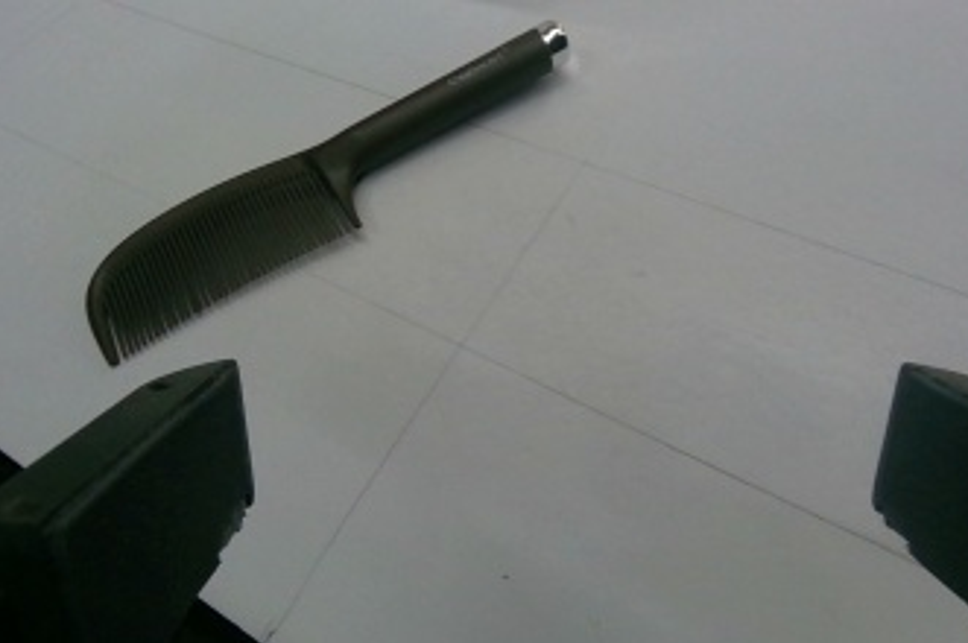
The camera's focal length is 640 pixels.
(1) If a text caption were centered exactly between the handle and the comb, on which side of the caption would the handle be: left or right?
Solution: Right
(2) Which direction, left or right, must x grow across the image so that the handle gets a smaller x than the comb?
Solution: Left
